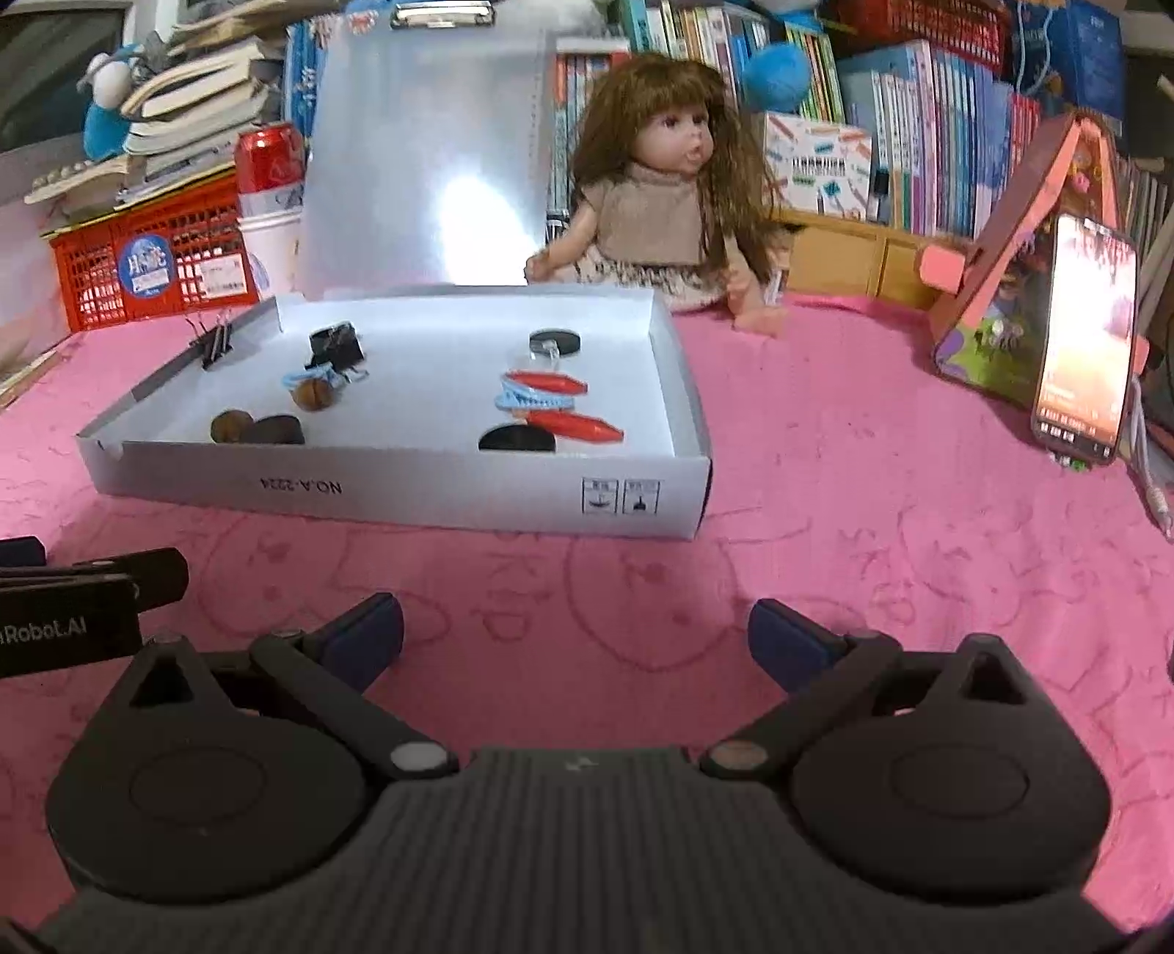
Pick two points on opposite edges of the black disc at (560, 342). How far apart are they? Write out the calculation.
Real size: about 3.4 cm
Edge pixels: (529, 340), (581, 344)
Apparent size = sqrt((581 - 529)^2 + (344 - 340)^2) = 52 px
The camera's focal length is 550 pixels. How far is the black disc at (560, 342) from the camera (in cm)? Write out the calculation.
Distance = focal length * real size / apparent size = 550 * 3.4 / 52 = 36.0 cm
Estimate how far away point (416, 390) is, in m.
0.29
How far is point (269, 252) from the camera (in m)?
0.41
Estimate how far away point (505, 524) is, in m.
0.20
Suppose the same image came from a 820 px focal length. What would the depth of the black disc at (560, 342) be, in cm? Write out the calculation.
Distance = focal length * real size / apparent size = 820 * 3.4 / 52 = 53.6 cm
